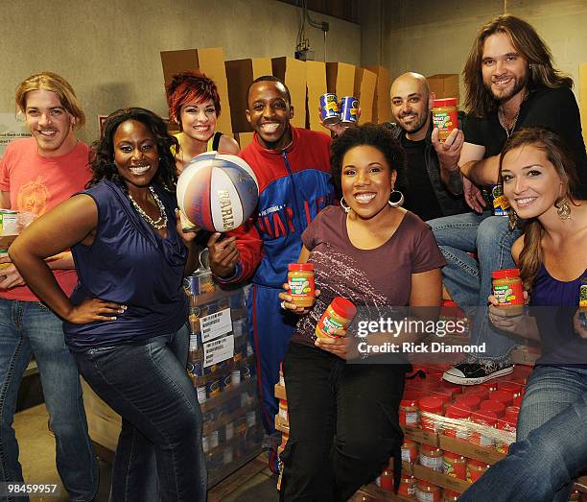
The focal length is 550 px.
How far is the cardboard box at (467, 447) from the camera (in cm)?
207.4
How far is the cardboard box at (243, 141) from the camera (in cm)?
473.0
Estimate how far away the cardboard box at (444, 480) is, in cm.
215.8
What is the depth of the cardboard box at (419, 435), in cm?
218.0
